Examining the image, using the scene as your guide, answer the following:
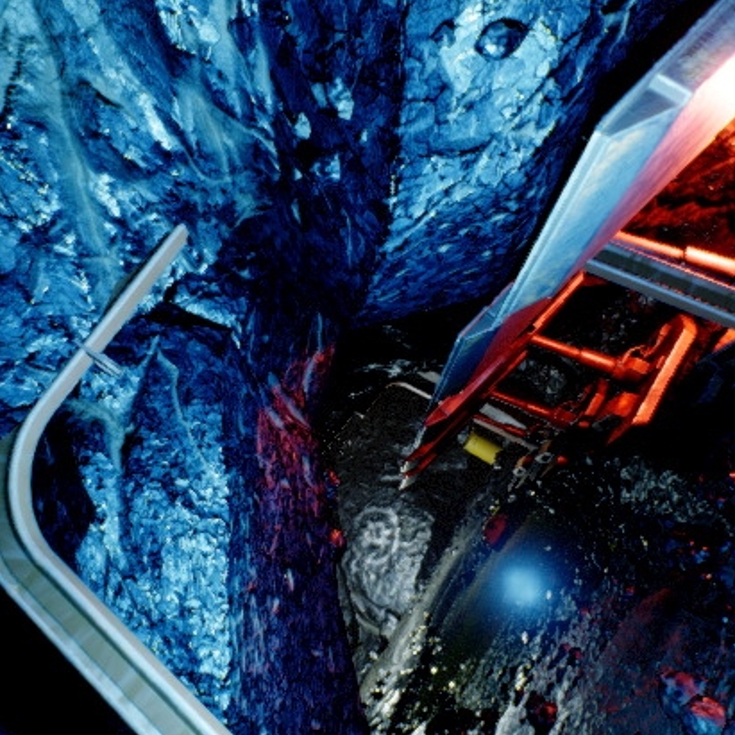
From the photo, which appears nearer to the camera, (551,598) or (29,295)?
(29,295)

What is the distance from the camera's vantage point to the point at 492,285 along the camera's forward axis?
3.52 metres

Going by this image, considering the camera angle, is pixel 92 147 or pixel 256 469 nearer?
pixel 92 147

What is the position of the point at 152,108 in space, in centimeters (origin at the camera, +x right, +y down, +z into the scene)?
(-87, -104, 226)

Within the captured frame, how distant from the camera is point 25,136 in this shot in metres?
1.97

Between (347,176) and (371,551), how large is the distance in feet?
57.0

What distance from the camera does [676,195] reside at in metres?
8.12

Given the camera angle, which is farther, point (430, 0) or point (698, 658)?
point (698, 658)

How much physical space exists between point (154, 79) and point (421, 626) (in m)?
14.0

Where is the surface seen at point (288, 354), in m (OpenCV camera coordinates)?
(-0.54, -0.08, 3.76)

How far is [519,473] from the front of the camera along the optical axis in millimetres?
12826

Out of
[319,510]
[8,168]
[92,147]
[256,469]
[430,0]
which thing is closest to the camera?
[430,0]

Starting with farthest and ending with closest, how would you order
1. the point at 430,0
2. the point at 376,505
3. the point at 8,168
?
the point at 376,505 → the point at 8,168 → the point at 430,0

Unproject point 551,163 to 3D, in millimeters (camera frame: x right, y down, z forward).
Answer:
(724, -815, 2428)

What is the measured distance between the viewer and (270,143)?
253cm

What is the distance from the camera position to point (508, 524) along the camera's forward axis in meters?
12.0

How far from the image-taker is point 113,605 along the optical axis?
2360 mm

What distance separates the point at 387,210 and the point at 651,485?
16.5 feet

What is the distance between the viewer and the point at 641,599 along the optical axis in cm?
498

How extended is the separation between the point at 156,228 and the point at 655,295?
10.5 ft

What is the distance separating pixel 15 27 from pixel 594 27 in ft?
6.46

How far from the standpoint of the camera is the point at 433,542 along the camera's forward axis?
17.7m

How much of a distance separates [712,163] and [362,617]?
15.4 m
